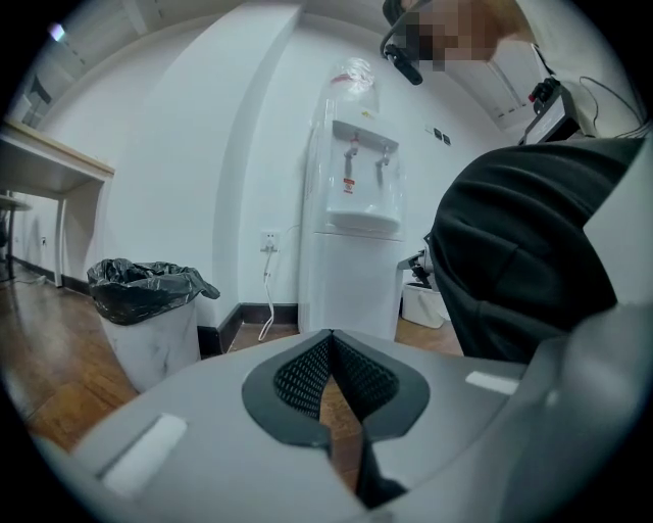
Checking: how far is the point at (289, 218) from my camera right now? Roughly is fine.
25 inches.
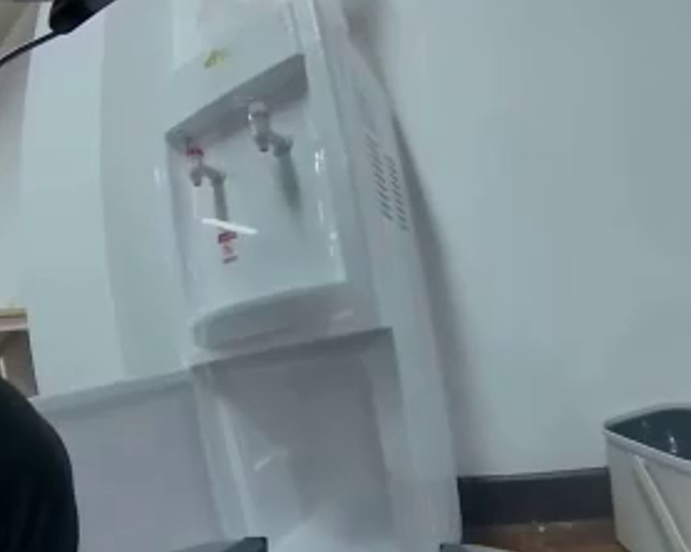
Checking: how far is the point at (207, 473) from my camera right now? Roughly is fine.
19 inches.
